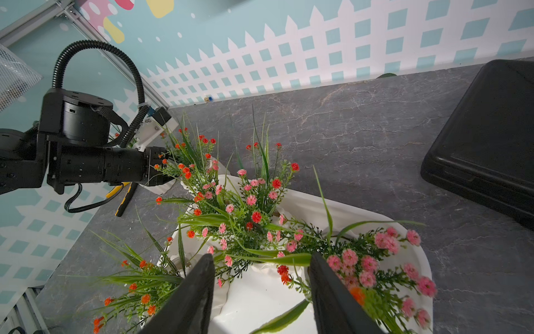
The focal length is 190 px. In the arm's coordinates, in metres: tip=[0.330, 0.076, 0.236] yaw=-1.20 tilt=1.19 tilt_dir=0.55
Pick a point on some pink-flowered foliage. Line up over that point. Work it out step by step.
Pink-flowered foliage: pixel (360, 269)
Where the gripper would land: (328, 305)
Error right in the picture ~ 0.047 m
Error up in the picture ~ 0.008 m
Picture right, in the arm's axes = (cos(yaw), sin(yaw)) = (cos(-1.20), sin(-1.20)) = (0.362, -0.932)
Picture up, in the arm's axes = (-sin(yaw), cos(yaw)) = (0.932, 0.362)
Move = error right * picture right + error up * picture up = 0.047 * (0.362, -0.932) + 0.008 * (0.932, 0.362) = (0.024, -0.041) m
New position = tip + move = (0.330, 0.076) + (0.024, -0.041) = (0.354, 0.035) m
Length of the move = sqrt(0.024**2 + (-0.041)**2) = 0.048 m
Lined up to begin with (within 0.02 m)? 0.048 >= 0.02, so no
